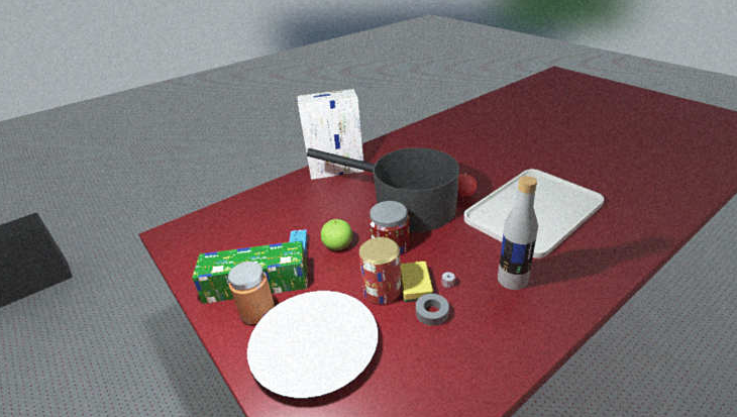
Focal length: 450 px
The surface at (x=535, y=154) and the sponge at (x=415, y=281): distance?
1) 2.943 meters
2) 0.301 meters
3) 0.643 meters
4) 1.376 meters
-> 3) 0.643 meters
please estimate depth for the sponge at (x=415, y=281)
1) 0.863 meters
2) 1.638 meters
-> 1) 0.863 meters
Please tell me the depth of the bottle at (x=519, y=237) as seen from the camera.
1) 0.784 meters
2) 0.510 meters
-> 1) 0.784 meters
Find the depth of the box at (x=274, y=262).
1) 0.873 meters
2) 0.460 meters
3) 0.242 meters
-> 1) 0.873 meters
Can you tell how far the can at (x=381, y=270) is from the camera?
1) 0.800 meters
2) 0.328 meters
3) 1.249 meters
4) 0.512 meters
-> 1) 0.800 meters
